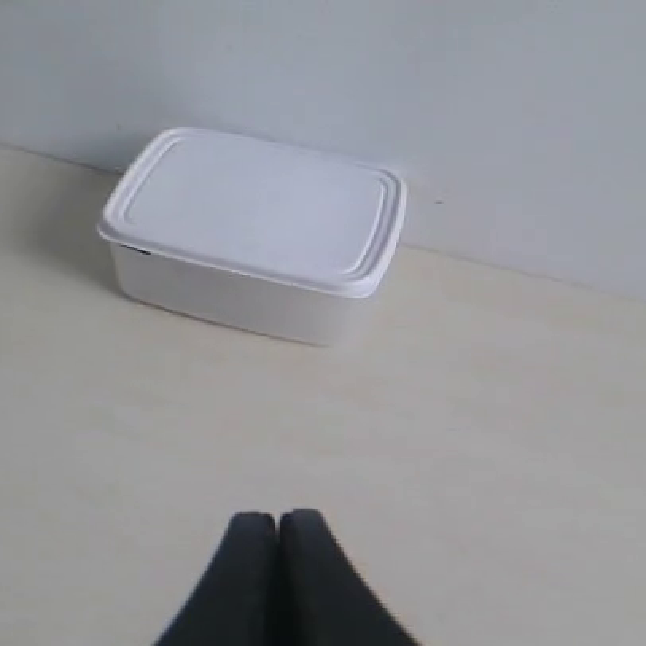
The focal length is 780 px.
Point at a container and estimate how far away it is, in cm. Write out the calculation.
Position in the image: (264, 237)
Endpoints: (110, 199), (387, 265)
Apparent size = sqrt((387 - 110)**2 + (265 - 199)**2) = 285 px
True size ~ 18.7 cm
Distance from the camera = focal length * true size / apparent size = 780 * 18.7 / 285 = 51.2 cm
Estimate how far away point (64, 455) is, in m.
0.458
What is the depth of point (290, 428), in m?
0.475
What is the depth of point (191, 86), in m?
0.549
